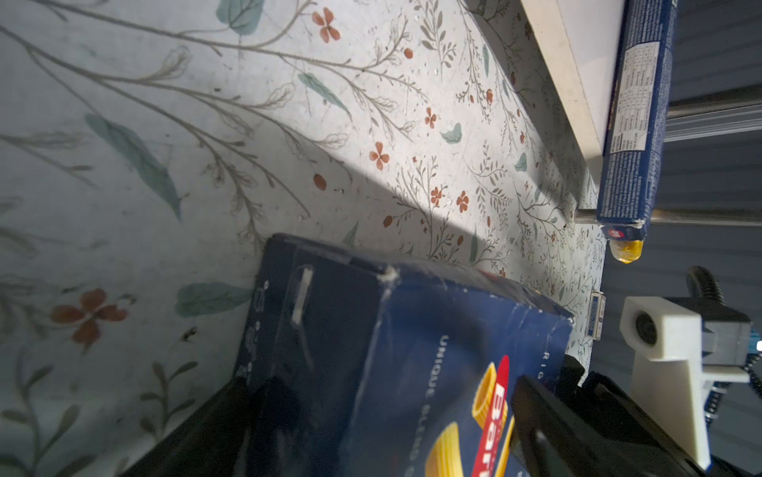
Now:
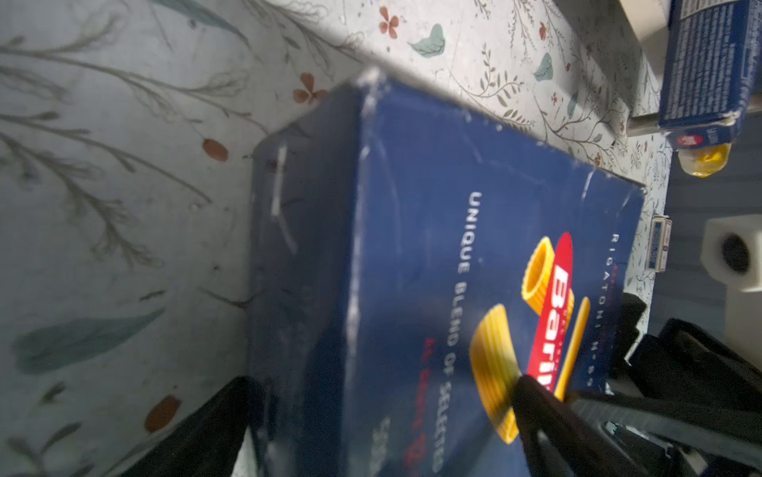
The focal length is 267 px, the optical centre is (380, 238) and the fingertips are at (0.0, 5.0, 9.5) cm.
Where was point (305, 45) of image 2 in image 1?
[381, 124]
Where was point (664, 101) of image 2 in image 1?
[600, 204]
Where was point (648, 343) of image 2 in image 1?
[577, 393]
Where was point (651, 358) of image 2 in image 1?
[578, 402]
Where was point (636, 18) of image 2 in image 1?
[583, 145]
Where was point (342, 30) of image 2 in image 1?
[403, 118]
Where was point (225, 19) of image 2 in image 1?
[342, 101]
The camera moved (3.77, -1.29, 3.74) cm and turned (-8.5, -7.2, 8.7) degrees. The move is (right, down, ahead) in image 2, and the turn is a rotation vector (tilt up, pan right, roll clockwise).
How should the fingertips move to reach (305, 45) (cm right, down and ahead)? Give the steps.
Match in image 1: (381, 124)
Lens distortion: small
Without the rotation = (381, 124) rotated by (8.5, 7.2, -8.7) degrees = (394, 72)
Disparity in x = 394 - 305 = 89 px
Pixels from centre = 394 - 380 = 14 px
Depth = (focal length * move right - pixels from centre * move ahead) / disparity = (267 * 3.77 - 14 * 3.74) / 89 = (1006.59 - 52.36) / 89 = 954.23 / 89 = 10.7 cm
Right of the camera ≈ -3.1 cm
Down from the camera ≈ -7.2 cm
Offset = (right, down, depth) - fingertips = (-3.1, -7.2, 10.7) - (0.0, 5.0, 9.5) = (-3.1, -12.2, 1.2) cm
If I closed now, would that point be between the fingertips? no
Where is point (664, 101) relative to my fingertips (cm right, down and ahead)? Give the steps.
Match in image 1: (600, 204)
Lens distortion: small, but non-square pixels can throw off triangulation
Depth by eye ≈ 17.5 cm
Right of the camera ≈ 18.7 cm
Down from the camera ≈ -8.4 cm
Offset = (right, down, depth) - fingertips = (18.7, -8.4, 17.5) - (0.0, 5.0, 9.5) = (18.7, -13.4, 8.0) cm
If I closed now, would that point be between the fingertips? no
